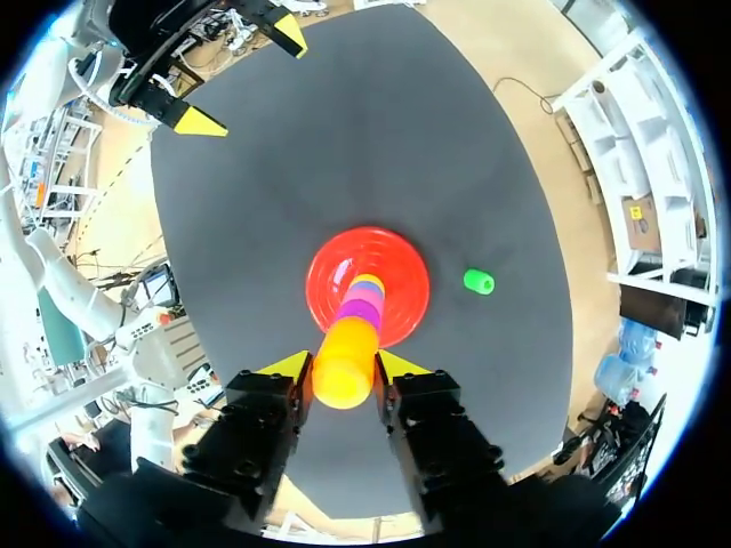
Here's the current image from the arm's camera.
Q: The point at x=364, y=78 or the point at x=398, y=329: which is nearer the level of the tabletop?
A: It's the point at x=364, y=78.
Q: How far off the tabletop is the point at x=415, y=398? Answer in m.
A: Its height is 0.258 metres.
